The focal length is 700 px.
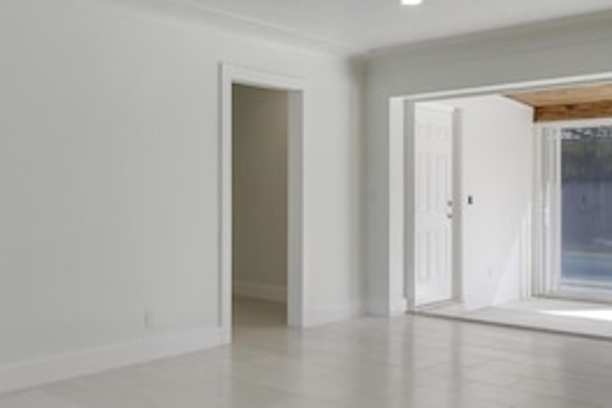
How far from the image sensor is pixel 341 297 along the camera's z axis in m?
6.81

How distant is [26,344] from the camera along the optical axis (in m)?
4.45

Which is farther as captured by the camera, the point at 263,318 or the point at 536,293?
the point at 536,293

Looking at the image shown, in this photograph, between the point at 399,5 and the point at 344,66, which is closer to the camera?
the point at 399,5

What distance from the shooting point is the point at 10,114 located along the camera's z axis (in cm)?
435

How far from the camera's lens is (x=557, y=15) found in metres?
5.14

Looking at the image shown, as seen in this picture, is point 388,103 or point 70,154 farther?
point 388,103

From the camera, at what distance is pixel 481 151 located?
7.87 m

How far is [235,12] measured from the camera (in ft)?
16.8

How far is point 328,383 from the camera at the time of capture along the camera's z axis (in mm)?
4476

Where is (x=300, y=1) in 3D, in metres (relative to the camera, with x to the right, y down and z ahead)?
(-0.04, -1.39, 4.82)

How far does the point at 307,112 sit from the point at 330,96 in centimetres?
40

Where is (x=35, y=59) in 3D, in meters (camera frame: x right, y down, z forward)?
(-1.70, -0.91, 4.47)

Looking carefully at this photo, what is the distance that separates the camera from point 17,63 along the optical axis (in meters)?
4.38

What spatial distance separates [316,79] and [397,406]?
344cm

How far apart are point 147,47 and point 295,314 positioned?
2.72 m

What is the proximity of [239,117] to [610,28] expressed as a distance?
14.7 feet

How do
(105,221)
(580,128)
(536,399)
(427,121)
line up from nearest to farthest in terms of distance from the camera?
(536,399) < (105,221) < (427,121) < (580,128)

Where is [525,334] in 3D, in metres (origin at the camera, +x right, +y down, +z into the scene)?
(1.88, 1.12, 5.93)

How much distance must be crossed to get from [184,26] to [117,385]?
2630mm

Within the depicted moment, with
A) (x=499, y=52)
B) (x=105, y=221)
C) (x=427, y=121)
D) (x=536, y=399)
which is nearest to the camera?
(x=536, y=399)

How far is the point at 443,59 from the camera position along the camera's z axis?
6358mm

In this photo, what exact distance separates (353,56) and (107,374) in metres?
3.74
